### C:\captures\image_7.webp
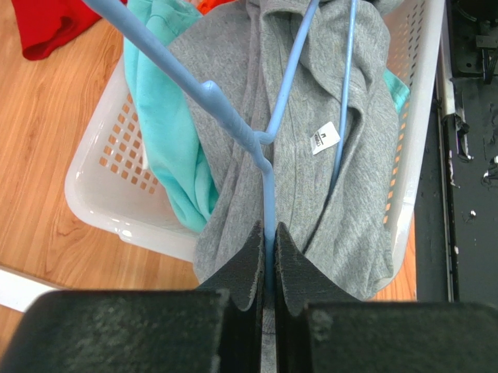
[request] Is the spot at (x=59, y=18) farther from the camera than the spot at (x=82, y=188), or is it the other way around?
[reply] the spot at (x=59, y=18)
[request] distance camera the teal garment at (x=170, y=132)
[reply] 27.7cm
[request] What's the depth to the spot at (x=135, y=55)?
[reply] 29.2cm
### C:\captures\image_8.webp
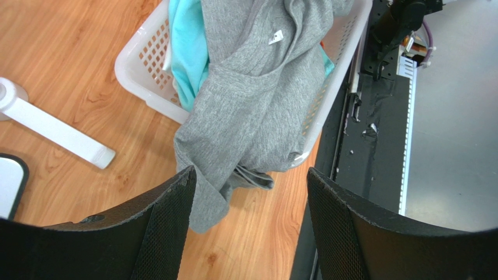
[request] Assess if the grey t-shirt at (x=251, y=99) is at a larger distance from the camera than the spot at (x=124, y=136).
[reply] nope
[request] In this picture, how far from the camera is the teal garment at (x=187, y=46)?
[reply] 32.7cm
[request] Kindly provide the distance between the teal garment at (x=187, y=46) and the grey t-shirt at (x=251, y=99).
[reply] 13.7cm
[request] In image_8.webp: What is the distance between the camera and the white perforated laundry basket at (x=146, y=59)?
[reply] 33.9cm
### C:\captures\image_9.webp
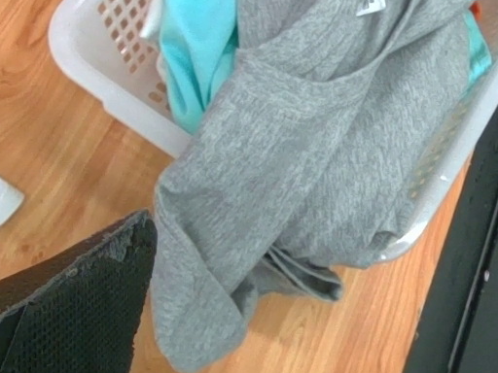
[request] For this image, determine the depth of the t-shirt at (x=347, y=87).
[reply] 34.0cm
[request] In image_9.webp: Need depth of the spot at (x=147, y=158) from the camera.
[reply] 48.9cm
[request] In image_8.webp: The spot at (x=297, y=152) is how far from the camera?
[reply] 27.9cm
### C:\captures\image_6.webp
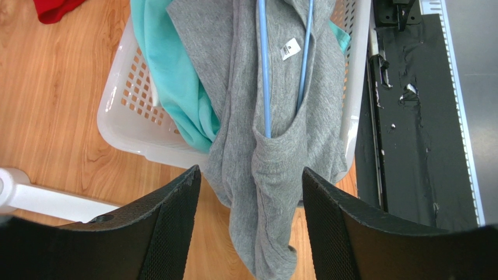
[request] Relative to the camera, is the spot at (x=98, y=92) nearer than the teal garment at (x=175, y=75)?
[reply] nope
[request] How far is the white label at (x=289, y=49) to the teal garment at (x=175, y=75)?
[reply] 12.3cm
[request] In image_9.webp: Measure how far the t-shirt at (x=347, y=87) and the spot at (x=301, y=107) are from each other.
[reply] 3.7cm
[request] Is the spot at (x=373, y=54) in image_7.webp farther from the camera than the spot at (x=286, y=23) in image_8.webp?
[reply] nope
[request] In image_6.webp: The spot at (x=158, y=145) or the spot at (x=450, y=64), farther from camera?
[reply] the spot at (x=450, y=64)
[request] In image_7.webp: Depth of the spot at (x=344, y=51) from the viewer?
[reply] 23.2cm
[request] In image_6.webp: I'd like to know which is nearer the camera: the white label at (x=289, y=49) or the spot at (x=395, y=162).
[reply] the white label at (x=289, y=49)
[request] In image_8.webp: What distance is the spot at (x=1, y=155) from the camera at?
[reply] 31.2cm
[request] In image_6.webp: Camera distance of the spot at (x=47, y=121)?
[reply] 36.4cm
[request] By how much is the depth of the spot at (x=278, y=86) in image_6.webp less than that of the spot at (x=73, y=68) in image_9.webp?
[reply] 18.3cm
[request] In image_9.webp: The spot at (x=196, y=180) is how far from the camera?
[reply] 31.0cm
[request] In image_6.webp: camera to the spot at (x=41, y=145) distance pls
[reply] 35.6cm
